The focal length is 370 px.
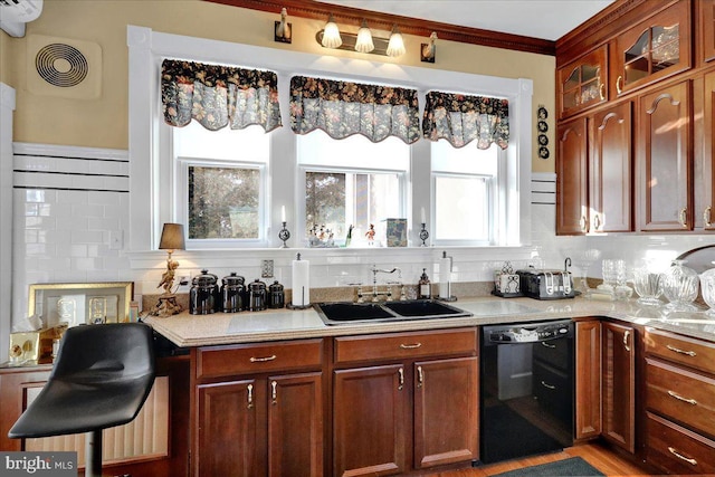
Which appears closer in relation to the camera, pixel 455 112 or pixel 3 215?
pixel 3 215

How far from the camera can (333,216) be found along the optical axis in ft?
9.06

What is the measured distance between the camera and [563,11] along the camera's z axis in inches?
105

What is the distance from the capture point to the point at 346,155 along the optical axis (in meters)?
2.77

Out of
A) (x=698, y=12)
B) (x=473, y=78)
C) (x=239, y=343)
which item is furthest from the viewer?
(x=473, y=78)

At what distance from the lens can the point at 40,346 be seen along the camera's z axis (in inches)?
76.6

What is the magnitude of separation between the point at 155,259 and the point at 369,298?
1421mm

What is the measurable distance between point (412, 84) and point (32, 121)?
8.01 feet

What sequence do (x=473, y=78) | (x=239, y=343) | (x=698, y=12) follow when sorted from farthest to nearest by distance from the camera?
(x=473, y=78), (x=698, y=12), (x=239, y=343)

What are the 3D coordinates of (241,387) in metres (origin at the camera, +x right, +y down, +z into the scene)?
(-0.57, 0.73, 1.82)

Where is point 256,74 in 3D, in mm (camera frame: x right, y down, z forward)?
(-682, -1108, 2484)

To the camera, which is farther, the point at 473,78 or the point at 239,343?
the point at 473,78

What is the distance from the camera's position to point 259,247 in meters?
2.60

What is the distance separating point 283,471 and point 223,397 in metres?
0.49

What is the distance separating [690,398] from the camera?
1903 mm

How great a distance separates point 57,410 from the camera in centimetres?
146

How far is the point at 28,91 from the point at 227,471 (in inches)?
93.9

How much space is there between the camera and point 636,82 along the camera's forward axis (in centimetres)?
247

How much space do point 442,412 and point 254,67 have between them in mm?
2502

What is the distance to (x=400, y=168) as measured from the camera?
287 cm

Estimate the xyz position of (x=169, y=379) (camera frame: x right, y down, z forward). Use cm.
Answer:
(-101, 76, 198)

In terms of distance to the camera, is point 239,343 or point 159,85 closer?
point 239,343

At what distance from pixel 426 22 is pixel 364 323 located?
7.50 ft
